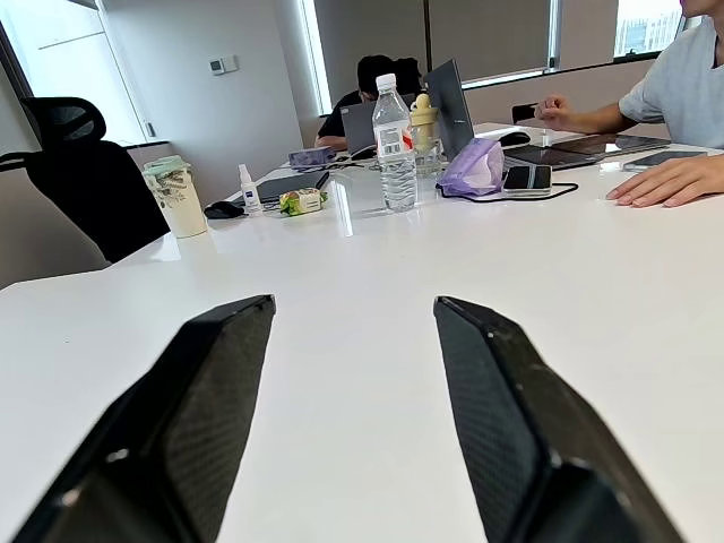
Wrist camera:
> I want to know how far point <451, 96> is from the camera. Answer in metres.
0.767
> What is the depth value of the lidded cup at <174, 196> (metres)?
0.653
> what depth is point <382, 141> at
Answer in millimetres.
570
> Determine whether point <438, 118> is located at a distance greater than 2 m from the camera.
No.
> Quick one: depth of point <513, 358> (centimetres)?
6.3
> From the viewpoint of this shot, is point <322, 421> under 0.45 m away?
Yes.
